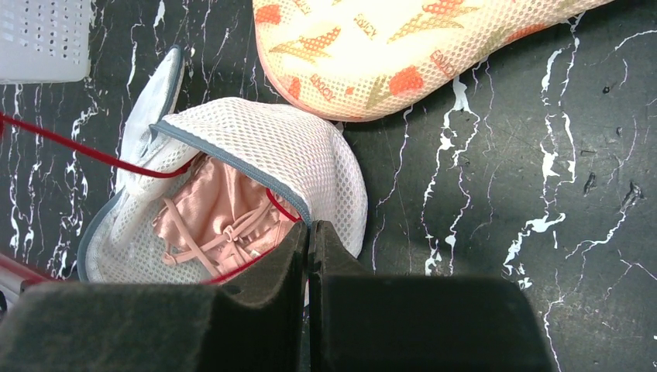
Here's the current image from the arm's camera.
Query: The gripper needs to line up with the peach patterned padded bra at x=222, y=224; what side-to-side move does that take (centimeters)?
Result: 6.8 centimeters left
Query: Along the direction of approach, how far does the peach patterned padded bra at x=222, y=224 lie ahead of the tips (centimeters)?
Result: approximately 5.5 centimeters
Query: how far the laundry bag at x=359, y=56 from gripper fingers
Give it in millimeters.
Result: approximately 122 millimeters
